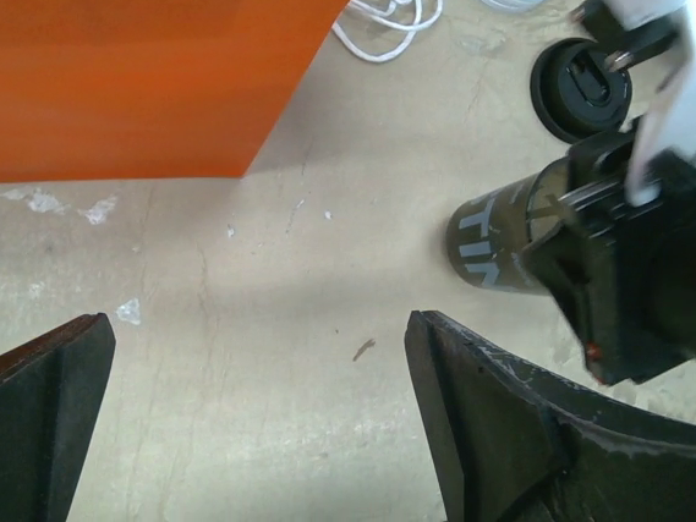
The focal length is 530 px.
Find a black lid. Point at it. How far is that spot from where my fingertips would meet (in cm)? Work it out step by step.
Where the fingertips would meet: pixel (261, 322), depth: about 14.8 cm
Black lid: pixel (577, 93), depth: about 41.2 cm
Forward = object depth - fingertip depth = 41.2 - 14.8 = 26.4 cm
Right of the fingertips: about 23.6 cm
Down from the fingertips: about -13.6 cm
Total distance = sqrt(forward^2 + right^2 + down^2) = sqrt(26.4^2 + 23.6^2 + (-13.6)^2) = 37.9 cm
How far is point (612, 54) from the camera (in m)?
0.16
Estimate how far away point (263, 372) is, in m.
0.36
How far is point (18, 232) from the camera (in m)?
0.34
